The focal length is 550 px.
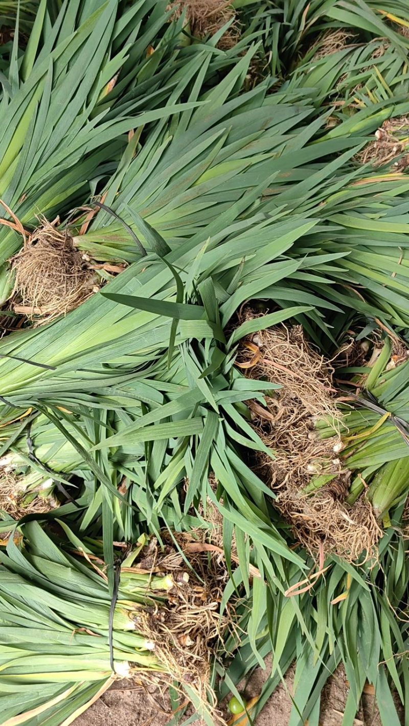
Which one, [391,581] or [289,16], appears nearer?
[391,581]

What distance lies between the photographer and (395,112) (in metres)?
1.00

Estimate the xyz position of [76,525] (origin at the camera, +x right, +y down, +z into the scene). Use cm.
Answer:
(-24, 30, 101)

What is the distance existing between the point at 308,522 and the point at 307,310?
1.11 feet

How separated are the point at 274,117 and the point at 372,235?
10.9 inches

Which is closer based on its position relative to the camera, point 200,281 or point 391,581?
point 200,281

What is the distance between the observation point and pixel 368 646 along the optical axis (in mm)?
936

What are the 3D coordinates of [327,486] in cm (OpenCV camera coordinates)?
(19, 19, 85)

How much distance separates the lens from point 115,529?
100 centimetres

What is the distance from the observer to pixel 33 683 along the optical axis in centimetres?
91

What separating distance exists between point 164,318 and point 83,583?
481mm

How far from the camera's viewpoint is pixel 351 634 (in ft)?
3.05

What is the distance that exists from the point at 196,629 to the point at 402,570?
0.37 metres

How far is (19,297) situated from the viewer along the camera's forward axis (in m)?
0.98

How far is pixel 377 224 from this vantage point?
0.88 metres

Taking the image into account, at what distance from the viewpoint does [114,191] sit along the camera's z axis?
94 centimetres

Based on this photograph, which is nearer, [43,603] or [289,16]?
[43,603]

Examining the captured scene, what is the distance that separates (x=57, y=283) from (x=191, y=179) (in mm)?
276

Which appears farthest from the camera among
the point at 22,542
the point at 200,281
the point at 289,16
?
the point at 289,16

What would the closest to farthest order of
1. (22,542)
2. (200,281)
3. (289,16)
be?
(200,281)
(22,542)
(289,16)

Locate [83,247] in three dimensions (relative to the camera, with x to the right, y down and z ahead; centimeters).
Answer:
(-20, -19, 90)

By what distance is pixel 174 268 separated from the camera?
78 cm

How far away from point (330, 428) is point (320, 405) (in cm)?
6
